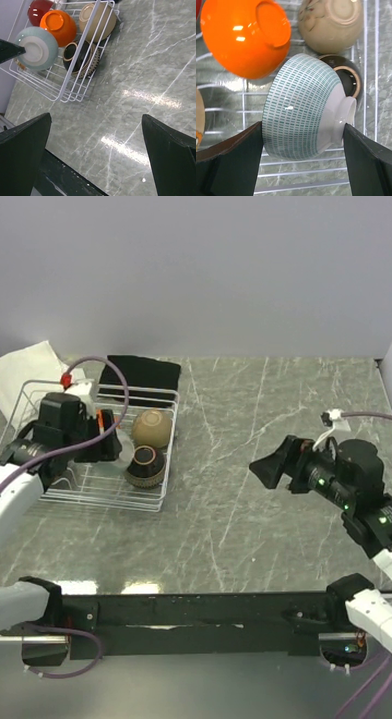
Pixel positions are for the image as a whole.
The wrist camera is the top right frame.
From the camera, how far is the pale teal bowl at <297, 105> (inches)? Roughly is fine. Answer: 5 in
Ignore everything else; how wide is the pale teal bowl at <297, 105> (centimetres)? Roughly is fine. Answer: 7 cm
